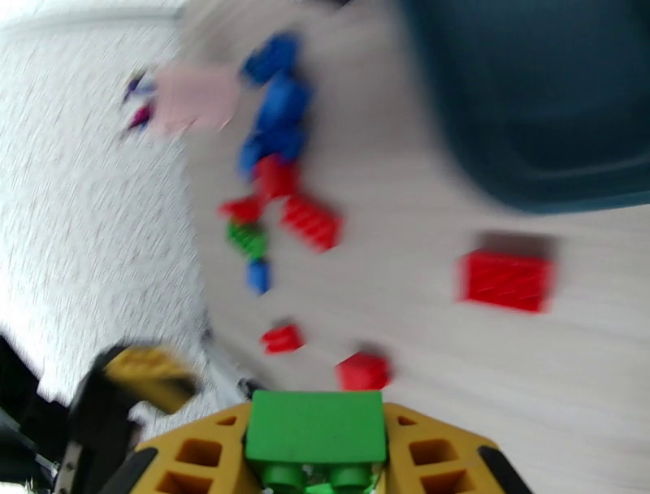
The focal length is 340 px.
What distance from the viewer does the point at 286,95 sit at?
293mm

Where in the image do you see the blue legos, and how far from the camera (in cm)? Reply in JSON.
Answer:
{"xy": [276, 106], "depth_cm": 30.6}

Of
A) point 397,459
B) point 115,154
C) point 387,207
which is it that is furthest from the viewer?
point 115,154

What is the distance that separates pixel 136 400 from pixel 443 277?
24.5 cm

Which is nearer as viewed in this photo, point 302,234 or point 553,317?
point 553,317

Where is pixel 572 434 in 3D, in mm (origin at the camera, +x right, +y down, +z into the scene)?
(198, 145, 178)

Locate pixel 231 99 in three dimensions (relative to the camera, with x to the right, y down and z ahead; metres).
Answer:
(-0.118, -0.198, 0.408)

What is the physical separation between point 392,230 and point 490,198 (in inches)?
5.34

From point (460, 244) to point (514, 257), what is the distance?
1.78 inches

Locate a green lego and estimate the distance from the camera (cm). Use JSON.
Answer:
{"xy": [316, 426], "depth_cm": 7.1}

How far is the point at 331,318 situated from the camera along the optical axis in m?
0.366

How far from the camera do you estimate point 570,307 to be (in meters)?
0.178

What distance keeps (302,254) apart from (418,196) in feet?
0.533

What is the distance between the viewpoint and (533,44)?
0.150 m

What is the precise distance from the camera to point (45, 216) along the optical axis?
47.4 cm

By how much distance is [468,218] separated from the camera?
0.227m

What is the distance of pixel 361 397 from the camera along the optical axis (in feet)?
0.252

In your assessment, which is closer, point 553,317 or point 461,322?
point 553,317

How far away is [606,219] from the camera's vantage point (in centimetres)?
15.0
